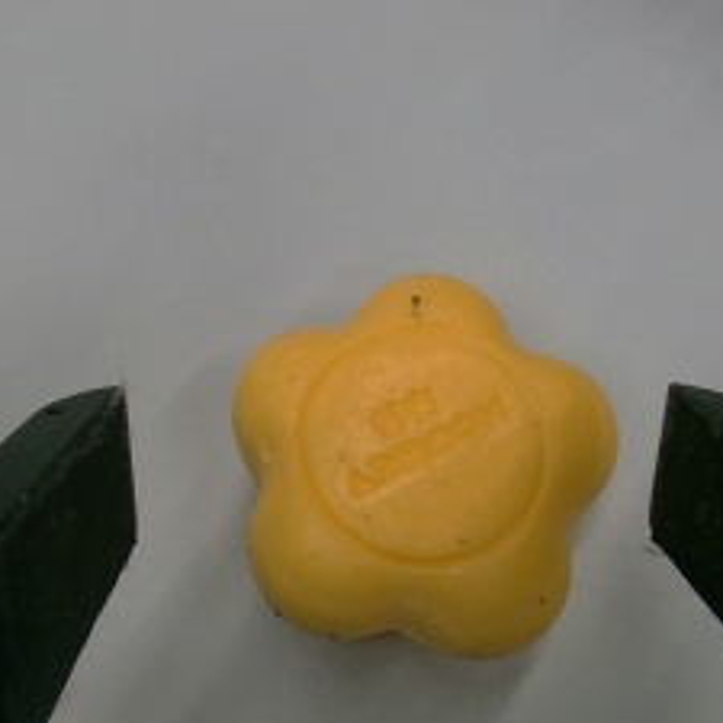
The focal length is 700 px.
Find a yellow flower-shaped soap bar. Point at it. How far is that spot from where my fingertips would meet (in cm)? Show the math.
Where the fingertips would meet: pixel (381, 432), depth ≈ 11.4 cm
Yellow flower-shaped soap bar: pixel (428, 435), depth ≈ 10.8 cm
Ahead = object depth − fingertip depth = 10.8 − 11.4 = -0.6 cm
Right of the fingertips ≈ 0.7 cm
Down from the fingertips ≈ 0.0 cm
Straight-line distance = √(ahead² + right² + down²) = √((-0.6)² + 0.7² + 0.0²) = 0.9 cm
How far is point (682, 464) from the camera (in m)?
0.091
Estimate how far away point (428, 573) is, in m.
0.101
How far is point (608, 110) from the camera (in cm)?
17.2
